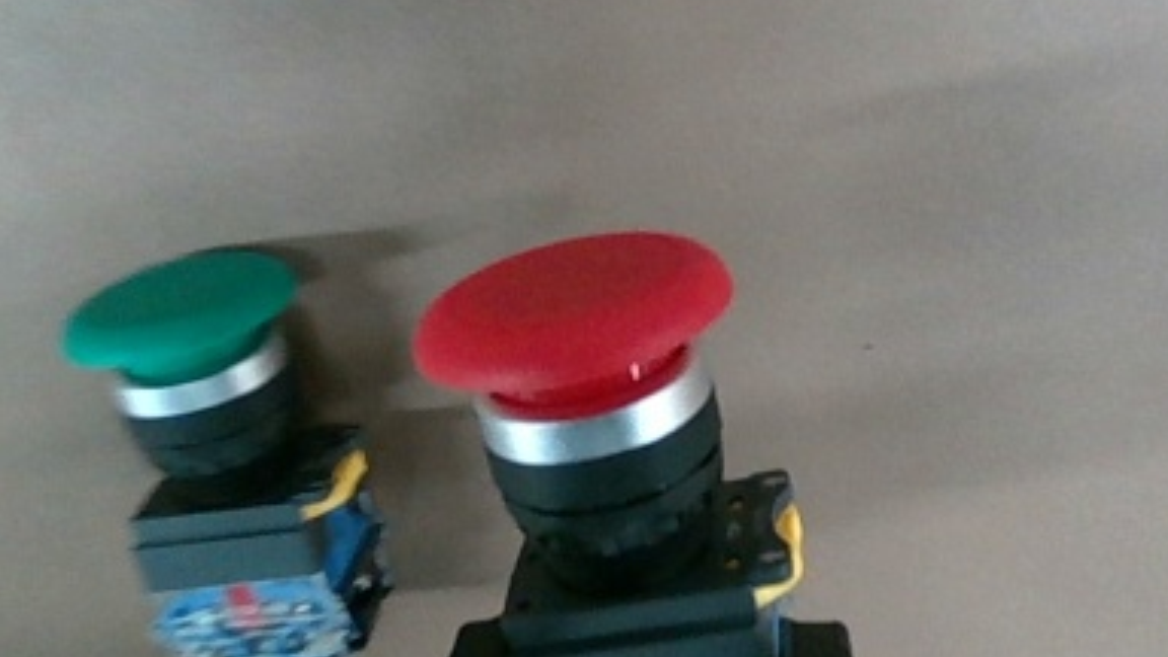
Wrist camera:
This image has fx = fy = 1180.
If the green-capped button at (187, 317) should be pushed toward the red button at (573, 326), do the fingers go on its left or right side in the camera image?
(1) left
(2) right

1

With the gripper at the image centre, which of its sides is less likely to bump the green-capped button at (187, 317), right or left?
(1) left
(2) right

2

